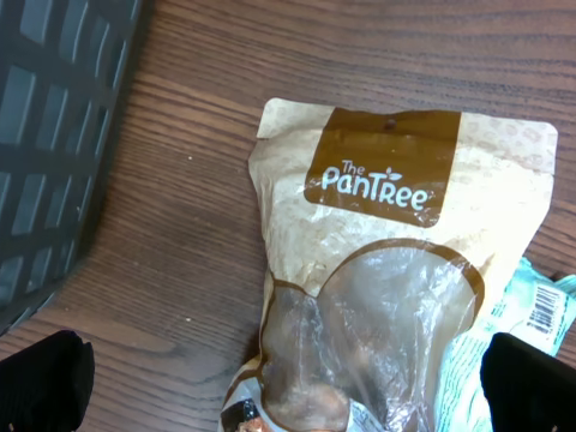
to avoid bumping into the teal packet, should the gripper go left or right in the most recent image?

left

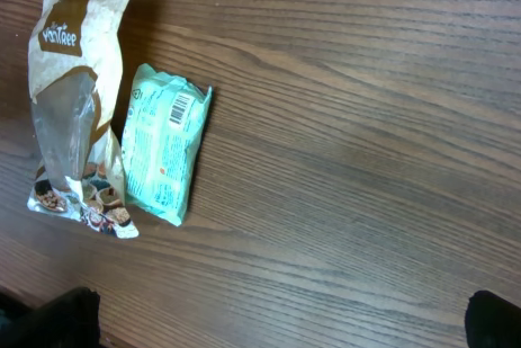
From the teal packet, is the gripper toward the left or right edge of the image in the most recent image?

right

